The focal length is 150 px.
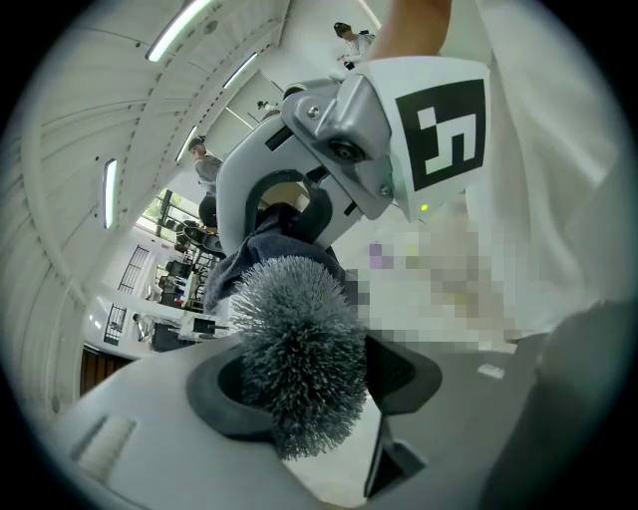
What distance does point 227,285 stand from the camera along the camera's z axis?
9.3 cm

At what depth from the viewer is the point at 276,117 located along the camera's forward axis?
0.195ft
